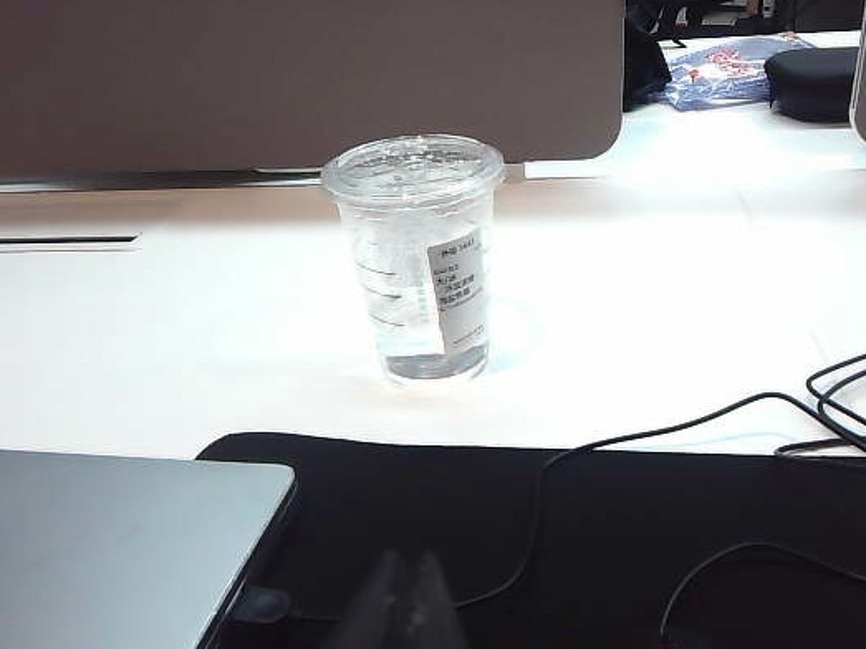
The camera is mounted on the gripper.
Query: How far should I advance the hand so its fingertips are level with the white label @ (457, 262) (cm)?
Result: 27.4 cm.
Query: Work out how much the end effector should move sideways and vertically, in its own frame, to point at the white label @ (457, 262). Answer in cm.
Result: Left by 1.0 cm and down by 10.5 cm.
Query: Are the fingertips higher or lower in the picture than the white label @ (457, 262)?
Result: Lower.
